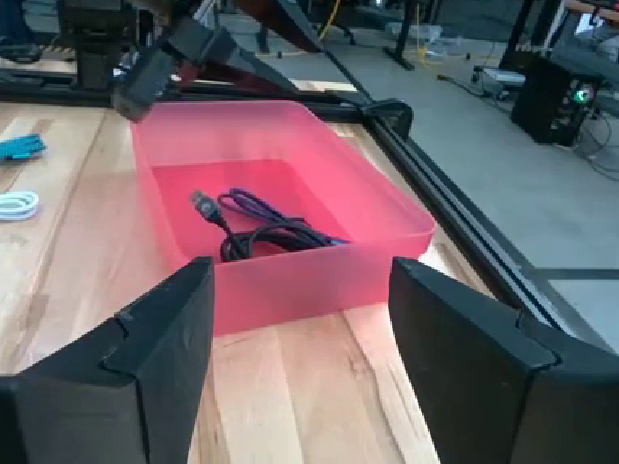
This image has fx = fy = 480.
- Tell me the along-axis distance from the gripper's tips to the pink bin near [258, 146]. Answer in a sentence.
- Along the gripper's pointing direction, the pink bin near [258, 146] lies ahead of the fingertips by 0.426 metres.
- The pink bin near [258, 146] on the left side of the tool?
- Yes
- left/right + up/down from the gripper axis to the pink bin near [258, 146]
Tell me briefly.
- You'd move 0.022 metres to the left and 0.070 metres down.
